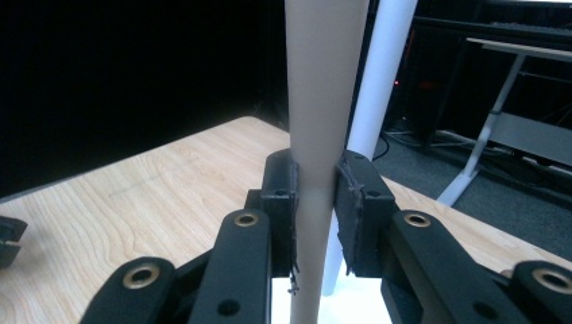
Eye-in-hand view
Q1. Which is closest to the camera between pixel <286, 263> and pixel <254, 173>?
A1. pixel <286, 263>

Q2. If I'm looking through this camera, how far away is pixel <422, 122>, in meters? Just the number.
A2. 1.642

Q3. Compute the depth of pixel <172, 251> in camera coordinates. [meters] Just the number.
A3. 0.339

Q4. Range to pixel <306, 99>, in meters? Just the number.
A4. 0.077

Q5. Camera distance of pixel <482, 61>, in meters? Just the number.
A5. 1.575

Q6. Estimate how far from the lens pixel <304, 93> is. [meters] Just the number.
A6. 0.076

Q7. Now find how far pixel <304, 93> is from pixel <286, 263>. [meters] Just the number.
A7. 0.046

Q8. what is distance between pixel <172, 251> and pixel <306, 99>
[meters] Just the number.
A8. 0.320

